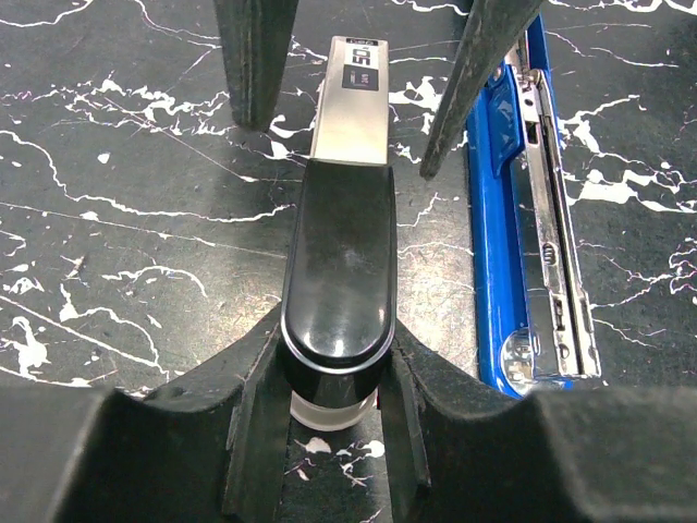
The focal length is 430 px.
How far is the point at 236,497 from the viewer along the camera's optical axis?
7.3 centimetres

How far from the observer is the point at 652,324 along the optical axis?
0.19 metres

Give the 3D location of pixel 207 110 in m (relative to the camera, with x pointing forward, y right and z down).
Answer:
(0.193, -0.060, -0.070)

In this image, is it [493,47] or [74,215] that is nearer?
[493,47]

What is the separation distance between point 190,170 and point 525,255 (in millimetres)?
144

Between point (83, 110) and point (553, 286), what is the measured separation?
0.681 ft

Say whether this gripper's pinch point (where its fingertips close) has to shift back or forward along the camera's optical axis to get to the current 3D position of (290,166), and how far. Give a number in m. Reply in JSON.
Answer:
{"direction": "forward", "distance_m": 0.041}

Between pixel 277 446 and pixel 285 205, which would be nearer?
pixel 277 446

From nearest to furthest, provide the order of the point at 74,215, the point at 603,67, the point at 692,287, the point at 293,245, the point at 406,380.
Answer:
the point at 406,380 < the point at 293,245 < the point at 74,215 < the point at 692,287 < the point at 603,67

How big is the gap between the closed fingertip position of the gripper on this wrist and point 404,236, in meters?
0.06

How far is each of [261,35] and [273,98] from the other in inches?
1.04

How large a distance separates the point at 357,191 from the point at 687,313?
0.18 metres

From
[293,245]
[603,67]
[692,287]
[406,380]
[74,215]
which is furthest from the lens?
[603,67]

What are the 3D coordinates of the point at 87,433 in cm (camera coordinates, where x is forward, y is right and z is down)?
(3.6, -2.2, 1.4)

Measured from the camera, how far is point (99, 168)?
0.585 feet

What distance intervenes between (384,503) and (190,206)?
13.9cm

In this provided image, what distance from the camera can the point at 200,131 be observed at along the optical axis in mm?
190

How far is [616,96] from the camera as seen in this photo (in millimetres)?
230

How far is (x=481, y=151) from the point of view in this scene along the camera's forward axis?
0.20m

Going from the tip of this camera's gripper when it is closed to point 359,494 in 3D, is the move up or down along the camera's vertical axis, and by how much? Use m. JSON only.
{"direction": "down", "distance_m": 0.065}

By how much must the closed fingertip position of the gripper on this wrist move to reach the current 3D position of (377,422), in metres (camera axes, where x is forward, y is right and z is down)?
(0.013, 0.016, 0.041)

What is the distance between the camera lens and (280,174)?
0.19 m

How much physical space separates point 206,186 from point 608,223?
0.19m

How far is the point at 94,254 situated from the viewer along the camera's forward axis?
0.17 meters

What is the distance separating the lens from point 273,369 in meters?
0.11

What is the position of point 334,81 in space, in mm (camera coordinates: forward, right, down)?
(150, -2, -65)

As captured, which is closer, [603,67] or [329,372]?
[329,372]
